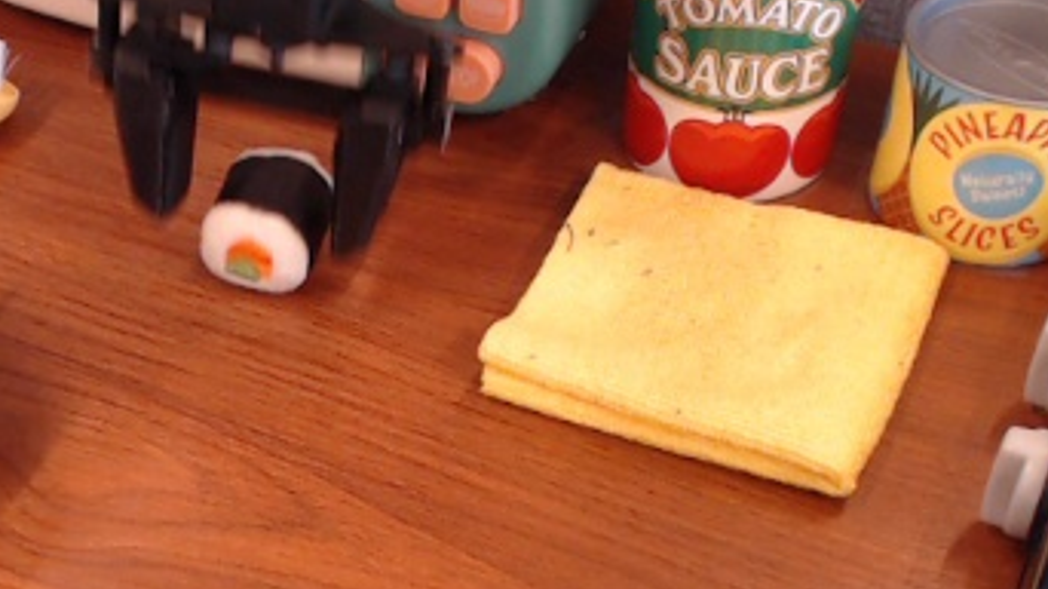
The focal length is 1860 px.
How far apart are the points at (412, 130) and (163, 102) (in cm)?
6.8
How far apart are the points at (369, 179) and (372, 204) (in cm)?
0.8
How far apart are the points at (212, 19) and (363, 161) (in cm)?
5.4
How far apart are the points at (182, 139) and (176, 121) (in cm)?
1.1
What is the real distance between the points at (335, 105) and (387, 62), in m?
0.02
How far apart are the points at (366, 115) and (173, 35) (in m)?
0.06
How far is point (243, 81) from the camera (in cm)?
50.6
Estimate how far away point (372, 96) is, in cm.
49.2
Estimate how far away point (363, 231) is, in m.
0.52
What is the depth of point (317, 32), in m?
0.49
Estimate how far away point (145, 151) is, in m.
0.52
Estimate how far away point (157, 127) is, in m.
0.51
